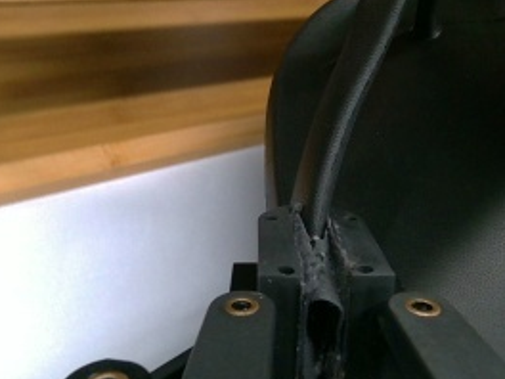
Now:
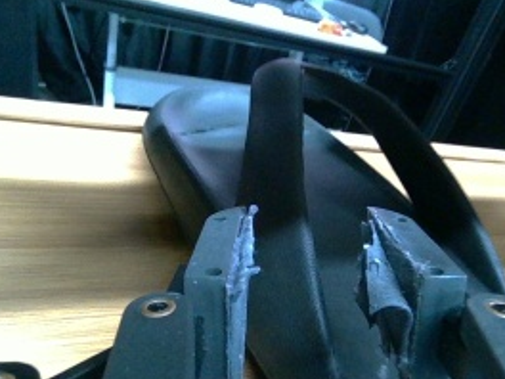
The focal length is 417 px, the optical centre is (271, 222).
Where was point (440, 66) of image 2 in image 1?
out of view
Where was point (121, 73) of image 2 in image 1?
out of view
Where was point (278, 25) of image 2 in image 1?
out of view
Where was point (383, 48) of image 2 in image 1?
out of view
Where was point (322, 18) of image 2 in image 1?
out of view
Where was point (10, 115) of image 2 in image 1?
out of view
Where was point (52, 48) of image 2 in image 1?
out of view
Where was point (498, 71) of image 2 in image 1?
out of view
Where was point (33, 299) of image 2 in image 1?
out of view
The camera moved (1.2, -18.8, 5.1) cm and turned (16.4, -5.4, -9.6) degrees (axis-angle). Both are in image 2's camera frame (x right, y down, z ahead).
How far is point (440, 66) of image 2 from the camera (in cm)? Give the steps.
Match in image 1: out of view, so can't triangulate
Depth ≈ 135.5 cm
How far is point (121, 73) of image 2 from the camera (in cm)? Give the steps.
Match in image 1: out of view, so can't triangulate
Depth ≈ 158.7 cm
